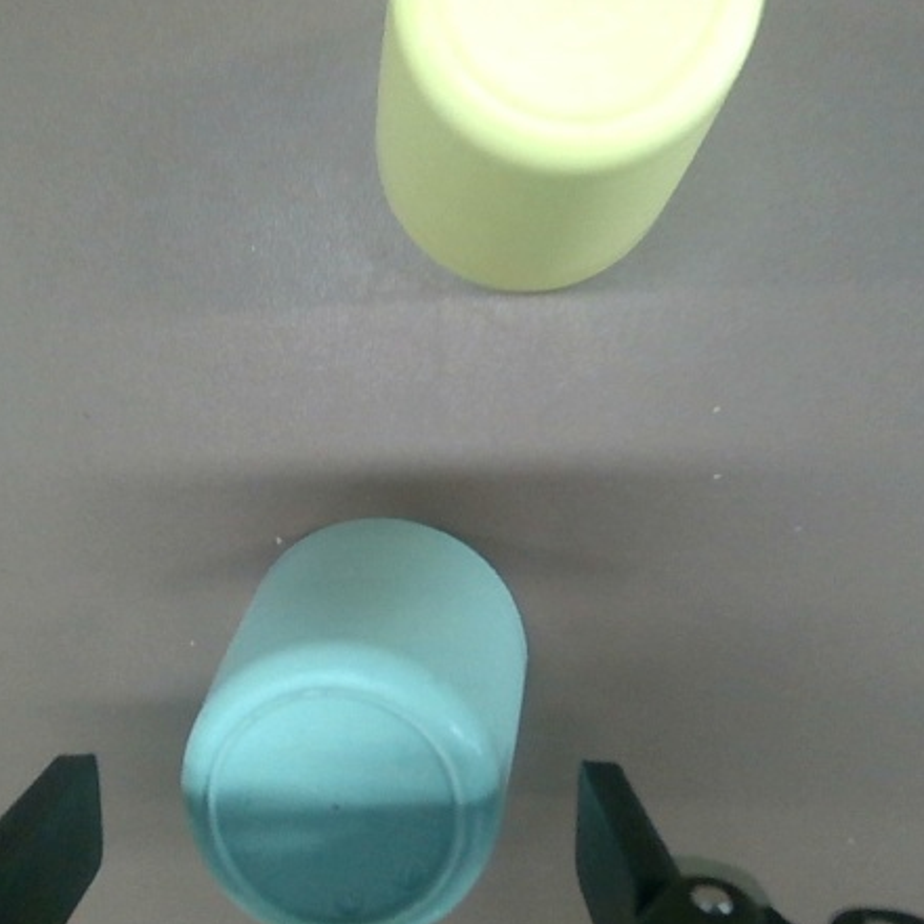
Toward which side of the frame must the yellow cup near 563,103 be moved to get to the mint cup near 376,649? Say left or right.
left

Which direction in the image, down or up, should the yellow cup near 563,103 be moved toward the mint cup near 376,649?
down

